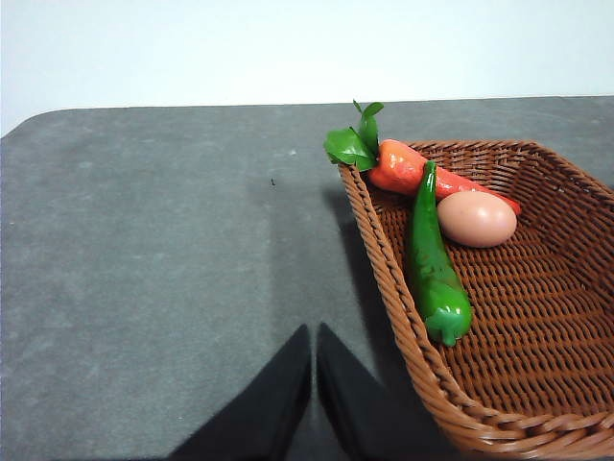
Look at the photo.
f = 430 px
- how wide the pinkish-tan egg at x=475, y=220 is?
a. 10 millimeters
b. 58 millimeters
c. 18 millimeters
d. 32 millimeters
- b. 58 millimeters
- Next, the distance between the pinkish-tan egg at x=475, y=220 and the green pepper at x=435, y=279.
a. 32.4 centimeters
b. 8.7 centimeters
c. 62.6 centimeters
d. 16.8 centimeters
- b. 8.7 centimeters
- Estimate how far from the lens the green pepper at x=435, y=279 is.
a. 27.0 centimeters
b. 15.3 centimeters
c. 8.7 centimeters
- a. 27.0 centimeters
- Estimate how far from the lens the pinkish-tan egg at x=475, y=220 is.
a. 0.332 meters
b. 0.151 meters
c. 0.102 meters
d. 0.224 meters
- a. 0.332 meters
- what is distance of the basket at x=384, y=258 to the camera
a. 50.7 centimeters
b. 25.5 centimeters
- b. 25.5 centimeters
